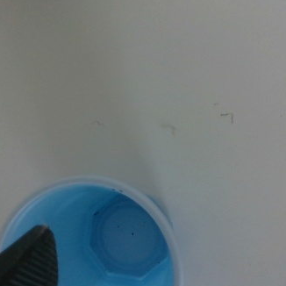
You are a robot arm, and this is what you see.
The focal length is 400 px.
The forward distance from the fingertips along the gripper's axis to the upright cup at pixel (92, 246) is 98 mm.
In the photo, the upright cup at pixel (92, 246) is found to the left of the gripper.
